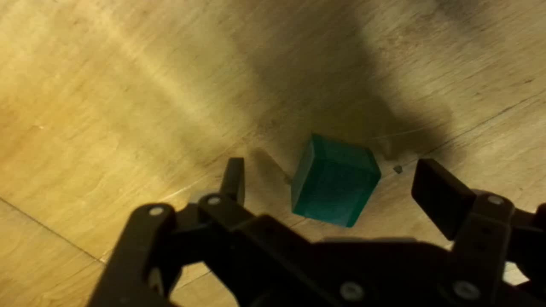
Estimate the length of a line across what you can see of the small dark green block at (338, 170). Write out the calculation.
True size ~ 4.5 cm
Edges: (324, 221), (346, 143)
Size in pixels = sqrt((346 - 324)**2 + (221 - 143)**2) = 81 px
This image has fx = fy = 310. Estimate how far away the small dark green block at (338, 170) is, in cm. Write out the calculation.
Depth = focal length * true size / size in pixels = 310 * 4.5 / 81 = 17.2 cm
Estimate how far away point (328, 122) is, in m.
0.18
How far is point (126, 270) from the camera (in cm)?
8.1
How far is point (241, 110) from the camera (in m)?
0.18
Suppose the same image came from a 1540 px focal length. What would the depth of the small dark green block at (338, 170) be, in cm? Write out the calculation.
Depth = focal length * true size / size in pixels = 1540 * 4.5 / 81 = 85.6 cm
